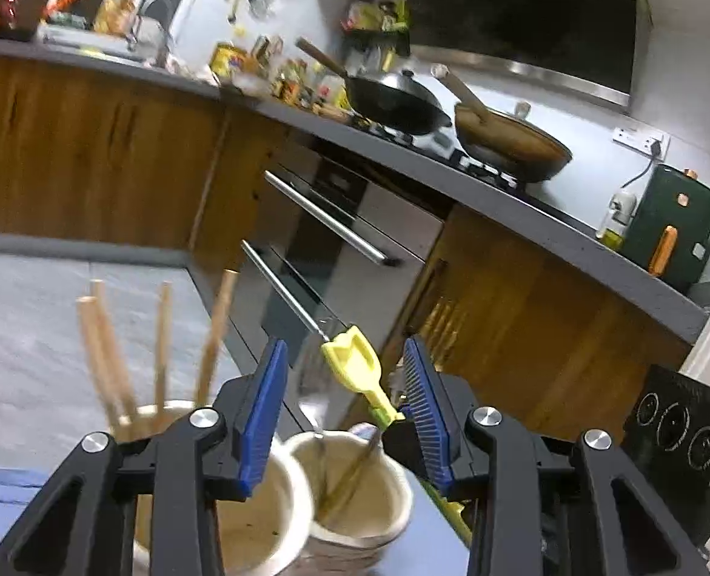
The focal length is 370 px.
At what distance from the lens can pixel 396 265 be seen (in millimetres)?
673

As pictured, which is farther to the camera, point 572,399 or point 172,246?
point 172,246

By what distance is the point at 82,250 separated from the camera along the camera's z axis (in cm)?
117.5

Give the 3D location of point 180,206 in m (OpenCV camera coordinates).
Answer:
(-0.696, -0.316, 1.355)

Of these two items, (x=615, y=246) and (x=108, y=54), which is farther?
(x=108, y=54)

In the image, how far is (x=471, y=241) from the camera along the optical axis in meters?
0.563

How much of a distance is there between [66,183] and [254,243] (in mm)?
777

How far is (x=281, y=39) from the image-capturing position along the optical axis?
4.857 feet

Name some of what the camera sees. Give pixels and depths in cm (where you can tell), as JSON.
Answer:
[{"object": "wok", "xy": [396, 103], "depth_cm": 96.6}, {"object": "cream cup", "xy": [251, 533]}, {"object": "yellow plastic utensil", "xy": [351, 363], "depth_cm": 14.0}, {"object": "blue cloth", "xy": [2, 503]}]

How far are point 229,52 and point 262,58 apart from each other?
0.165 metres

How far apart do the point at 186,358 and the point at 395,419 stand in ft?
3.639

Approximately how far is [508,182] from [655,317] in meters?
0.564

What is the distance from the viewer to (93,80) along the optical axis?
2.875 feet

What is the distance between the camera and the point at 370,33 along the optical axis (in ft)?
4.463

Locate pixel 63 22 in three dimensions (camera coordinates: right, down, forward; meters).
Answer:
(-1.348, -1.193, 0.973)

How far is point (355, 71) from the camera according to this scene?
5.046ft

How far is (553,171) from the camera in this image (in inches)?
29.80

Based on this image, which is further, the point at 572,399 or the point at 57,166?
the point at 57,166
